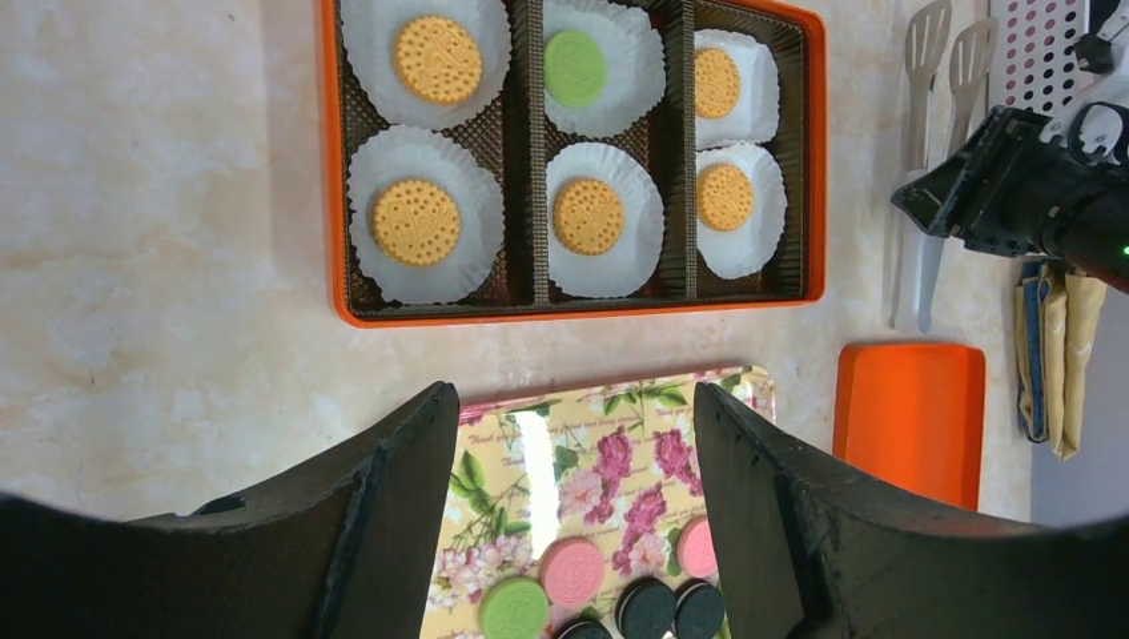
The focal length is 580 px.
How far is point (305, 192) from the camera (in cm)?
30.6
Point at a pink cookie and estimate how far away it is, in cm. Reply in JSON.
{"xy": [574, 569], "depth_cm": 37.6}
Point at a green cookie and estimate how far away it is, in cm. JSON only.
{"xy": [574, 59], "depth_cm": 35.9}
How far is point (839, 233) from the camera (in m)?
0.493
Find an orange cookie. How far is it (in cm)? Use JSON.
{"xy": [437, 47], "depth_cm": 31.7}
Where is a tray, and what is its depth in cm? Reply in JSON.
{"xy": [511, 139], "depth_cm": 33.4}
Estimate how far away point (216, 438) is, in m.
0.292
